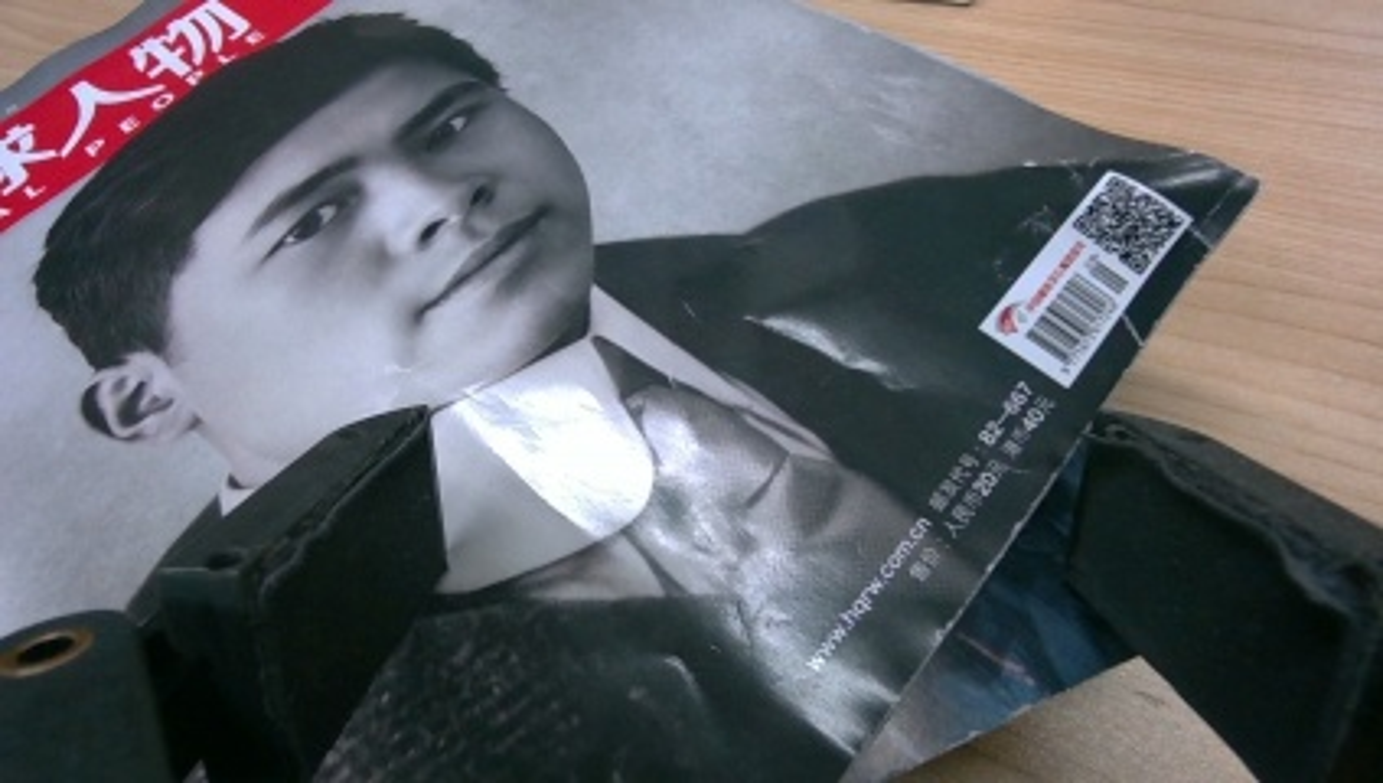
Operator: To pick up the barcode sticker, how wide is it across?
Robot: 14 mm
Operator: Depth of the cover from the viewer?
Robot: 112 mm
